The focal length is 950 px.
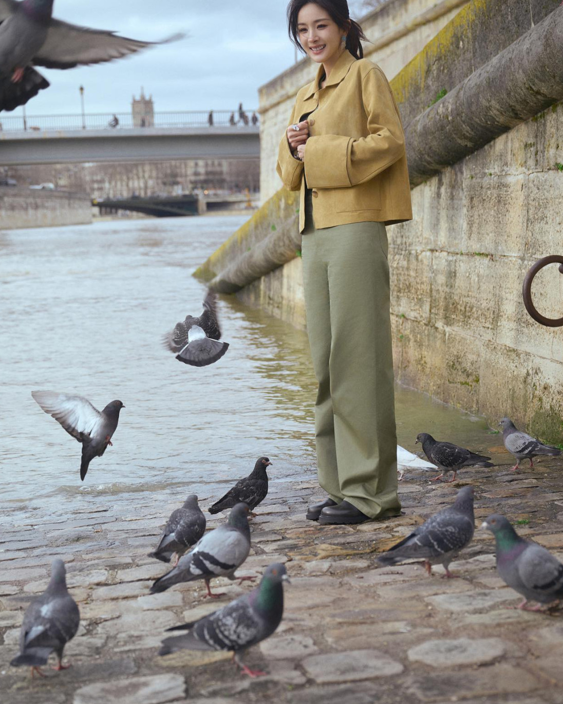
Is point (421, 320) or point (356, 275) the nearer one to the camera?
point (356, 275)

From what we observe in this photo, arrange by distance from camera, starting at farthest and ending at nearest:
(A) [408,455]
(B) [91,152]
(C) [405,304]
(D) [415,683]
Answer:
(B) [91,152] → (C) [405,304] → (A) [408,455] → (D) [415,683]

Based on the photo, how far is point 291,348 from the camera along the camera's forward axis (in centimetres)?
1168

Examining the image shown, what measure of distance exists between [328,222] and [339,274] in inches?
9.7

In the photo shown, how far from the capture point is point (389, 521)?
4.52 meters

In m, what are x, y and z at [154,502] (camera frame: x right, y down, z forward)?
(-0.73, 0.87, 5.49)

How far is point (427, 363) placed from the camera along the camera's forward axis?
826 cm

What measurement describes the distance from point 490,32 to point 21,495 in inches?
178

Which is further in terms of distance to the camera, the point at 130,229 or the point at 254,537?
the point at 130,229

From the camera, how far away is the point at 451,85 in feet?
24.8

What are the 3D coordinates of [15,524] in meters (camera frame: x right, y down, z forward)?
(-1.45, 0.94, 5.18)

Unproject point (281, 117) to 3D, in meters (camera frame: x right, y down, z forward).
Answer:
(-0.01, -8.02, 32.77)

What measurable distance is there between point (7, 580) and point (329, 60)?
2745 mm

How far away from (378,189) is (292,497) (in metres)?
1.89

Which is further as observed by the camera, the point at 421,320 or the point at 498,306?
the point at 421,320

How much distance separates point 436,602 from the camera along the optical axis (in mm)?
3356

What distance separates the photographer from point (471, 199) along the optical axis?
23.9ft

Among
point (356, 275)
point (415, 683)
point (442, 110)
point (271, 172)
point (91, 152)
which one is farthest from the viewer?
point (91, 152)

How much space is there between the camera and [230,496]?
484cm

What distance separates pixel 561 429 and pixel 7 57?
13.9 feet

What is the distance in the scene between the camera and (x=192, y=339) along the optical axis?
4414mm

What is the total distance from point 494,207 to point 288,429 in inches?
89.8

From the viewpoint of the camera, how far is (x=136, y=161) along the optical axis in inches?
1759
